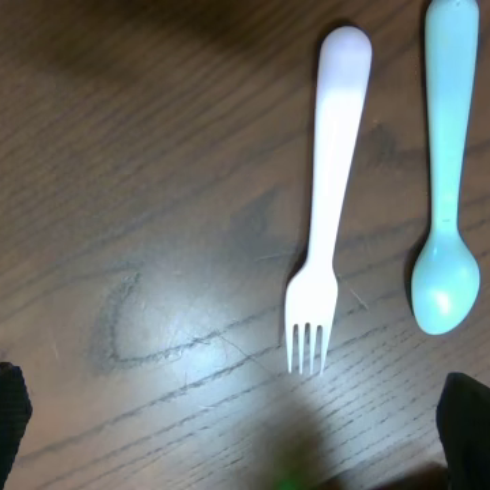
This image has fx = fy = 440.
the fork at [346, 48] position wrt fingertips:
Right by 49mm / up by 69mm / forward by 129mm.
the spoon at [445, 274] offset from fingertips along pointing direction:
114mm.
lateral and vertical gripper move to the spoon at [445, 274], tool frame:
Right by 104mm / down by 30mm.
